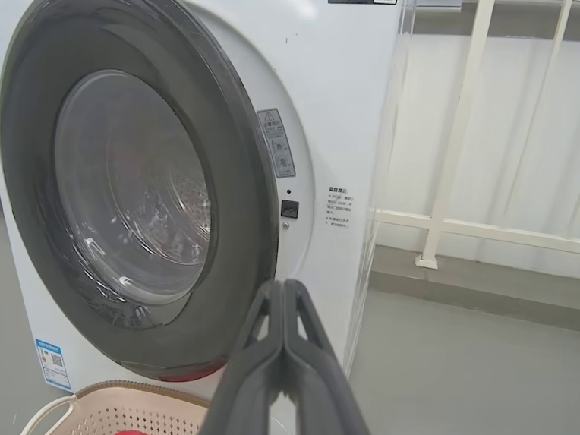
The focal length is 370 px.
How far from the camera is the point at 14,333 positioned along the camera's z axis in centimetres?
92.7

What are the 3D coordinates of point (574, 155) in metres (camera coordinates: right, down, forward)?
(0.924, -0.201, 1.274)

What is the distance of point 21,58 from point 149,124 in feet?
0.579

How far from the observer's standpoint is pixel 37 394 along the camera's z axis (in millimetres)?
736

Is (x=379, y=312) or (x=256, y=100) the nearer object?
(x=256, y=100)

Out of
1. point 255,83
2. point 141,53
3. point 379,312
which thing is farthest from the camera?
point 379,312

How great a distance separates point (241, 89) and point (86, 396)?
54.8 cm

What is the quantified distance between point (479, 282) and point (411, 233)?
30.1 centimetres

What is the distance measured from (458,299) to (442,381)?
1.426ft

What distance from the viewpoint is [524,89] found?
1.288 m

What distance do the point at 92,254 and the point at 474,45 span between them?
1194mm

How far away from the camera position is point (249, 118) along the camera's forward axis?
1.215ft

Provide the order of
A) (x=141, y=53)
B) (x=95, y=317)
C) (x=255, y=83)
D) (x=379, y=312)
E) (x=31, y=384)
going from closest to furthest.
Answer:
(x=141, y=53) < (x=255, y=83) < (x=95, y=317) < (x=31, y=384) < (x=379, y=312)

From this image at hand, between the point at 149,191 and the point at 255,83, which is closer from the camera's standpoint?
the point at 255,83

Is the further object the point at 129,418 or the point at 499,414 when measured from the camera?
the point at 499,414

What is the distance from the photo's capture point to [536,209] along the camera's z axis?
52.89 inches

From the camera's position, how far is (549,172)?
1308mm

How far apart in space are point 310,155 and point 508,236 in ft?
3.664

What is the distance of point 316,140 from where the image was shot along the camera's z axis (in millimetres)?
440

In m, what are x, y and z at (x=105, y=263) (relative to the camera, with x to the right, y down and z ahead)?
(-0.303, 0.074, 0.589)

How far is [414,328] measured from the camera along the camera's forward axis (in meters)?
1.113

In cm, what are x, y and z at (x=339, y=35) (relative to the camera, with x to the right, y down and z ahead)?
(5.0, -18.6, 40.9)

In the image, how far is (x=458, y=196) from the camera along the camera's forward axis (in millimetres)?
1418
